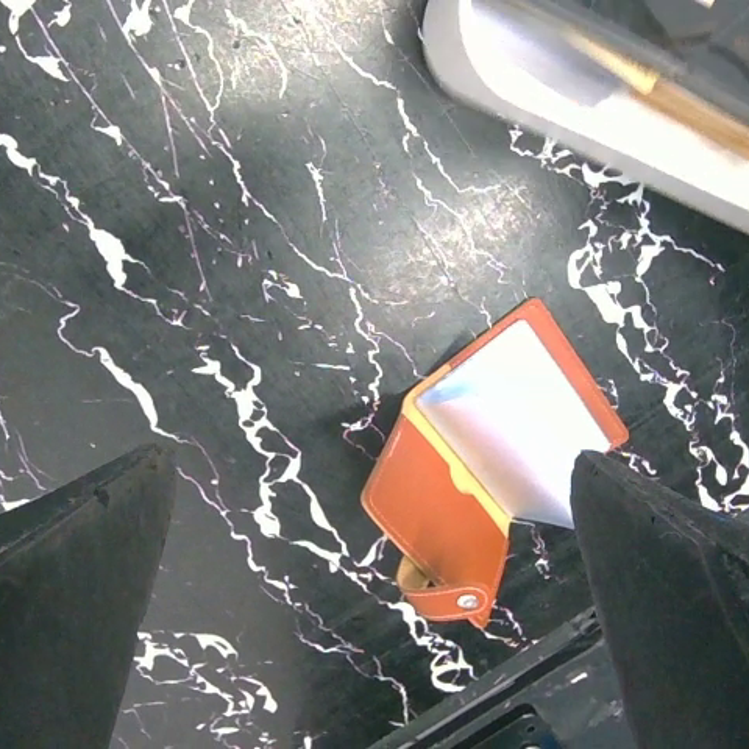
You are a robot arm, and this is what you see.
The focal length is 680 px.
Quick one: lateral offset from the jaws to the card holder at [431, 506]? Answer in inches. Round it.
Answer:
About 1 inch right, I think.
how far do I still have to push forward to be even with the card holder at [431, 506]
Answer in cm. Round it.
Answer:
Looks like 8 centimetres.
